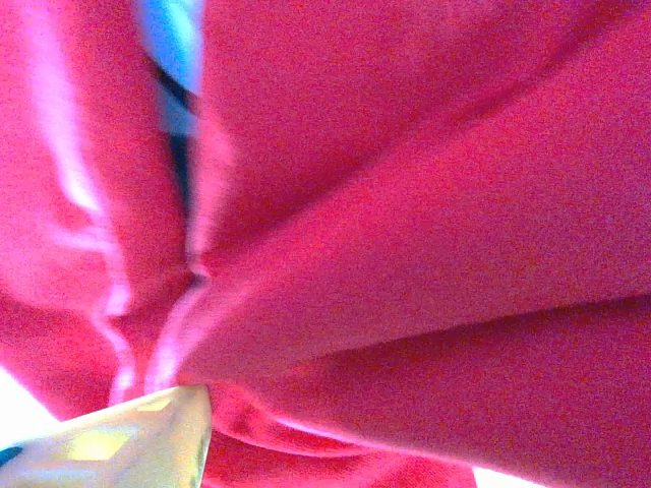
Input: The point at (269, 73) is how far from the point at (463, 262)? Measure in cm.
Output: 5.3
Input: So how far away from us is the point at (269, 73) in this picture? Measure in cm.
Output: 7.6
Input: Range to the point at (608, 148)? Measure in cm.
Output: 7.0
Input: Can you estimate how far the point at (561, 156) is from the point at (308, 112)? Measure in cm.
Output: 4.8
Input: How far away from the viewer does the point at (561, 156) sit? Measure in cm.
Output: 7.1
Input: What's the camera depth reading for the point at (421, 362)? Measure in cm.
Output: 9.0
Input: How far does the camera sit from the point at (122, 131)? Measure in cm.
Output: 8.5
Input: What depth does the camera see the point at (308, 112) at? Measure in cm.
Output: 7.9
